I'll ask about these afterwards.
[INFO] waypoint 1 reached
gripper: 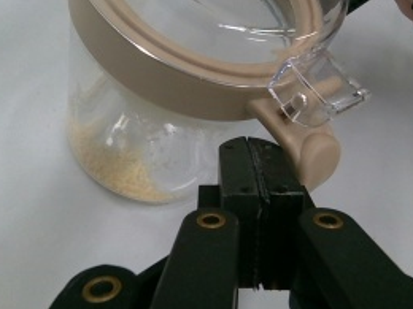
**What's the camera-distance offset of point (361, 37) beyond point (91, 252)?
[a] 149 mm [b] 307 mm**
a

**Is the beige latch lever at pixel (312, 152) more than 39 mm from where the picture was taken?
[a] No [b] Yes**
b

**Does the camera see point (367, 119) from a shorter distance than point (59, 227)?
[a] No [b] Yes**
a

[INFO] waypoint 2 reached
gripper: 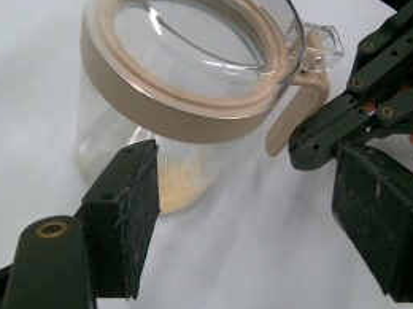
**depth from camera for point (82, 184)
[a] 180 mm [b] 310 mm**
a

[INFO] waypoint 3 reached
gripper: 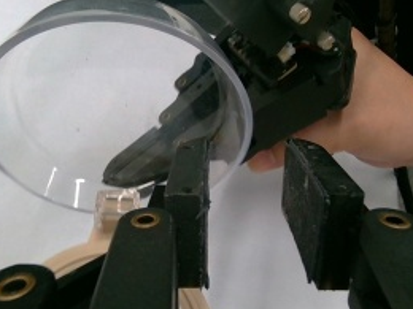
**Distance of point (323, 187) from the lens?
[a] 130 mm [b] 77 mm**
b

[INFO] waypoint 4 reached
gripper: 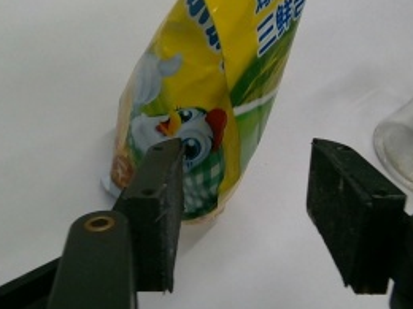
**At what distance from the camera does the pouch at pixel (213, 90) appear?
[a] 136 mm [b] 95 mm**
a

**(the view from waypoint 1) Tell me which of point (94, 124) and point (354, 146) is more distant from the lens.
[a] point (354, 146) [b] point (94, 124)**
a

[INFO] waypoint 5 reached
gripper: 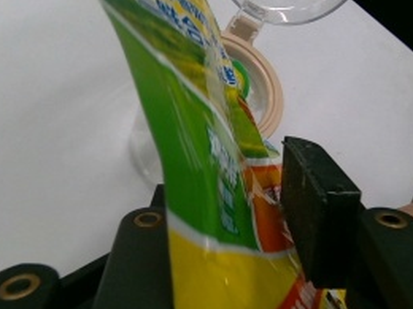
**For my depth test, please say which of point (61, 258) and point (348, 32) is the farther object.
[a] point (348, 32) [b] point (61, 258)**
a

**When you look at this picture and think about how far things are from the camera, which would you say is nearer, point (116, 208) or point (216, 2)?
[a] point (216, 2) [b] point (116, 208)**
b

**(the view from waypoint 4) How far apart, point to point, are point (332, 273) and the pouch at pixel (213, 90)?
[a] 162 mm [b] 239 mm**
a

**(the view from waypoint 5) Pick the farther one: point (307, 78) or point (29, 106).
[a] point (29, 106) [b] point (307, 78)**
b

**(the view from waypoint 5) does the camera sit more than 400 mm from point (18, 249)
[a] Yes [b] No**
b

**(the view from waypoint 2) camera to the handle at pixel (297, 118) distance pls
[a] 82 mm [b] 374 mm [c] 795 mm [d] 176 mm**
d

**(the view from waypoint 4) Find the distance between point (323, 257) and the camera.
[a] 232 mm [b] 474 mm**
a

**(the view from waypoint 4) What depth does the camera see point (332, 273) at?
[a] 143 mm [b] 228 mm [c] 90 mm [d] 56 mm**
b

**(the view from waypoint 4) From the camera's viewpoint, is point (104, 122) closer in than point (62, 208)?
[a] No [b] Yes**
a

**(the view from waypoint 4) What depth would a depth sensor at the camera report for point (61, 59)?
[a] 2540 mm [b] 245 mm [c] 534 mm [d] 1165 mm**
b

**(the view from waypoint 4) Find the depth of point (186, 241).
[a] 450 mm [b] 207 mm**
b

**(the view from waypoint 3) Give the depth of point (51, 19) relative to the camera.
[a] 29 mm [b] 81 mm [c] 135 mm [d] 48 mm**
b

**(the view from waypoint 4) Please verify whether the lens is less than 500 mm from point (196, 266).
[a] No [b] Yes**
b

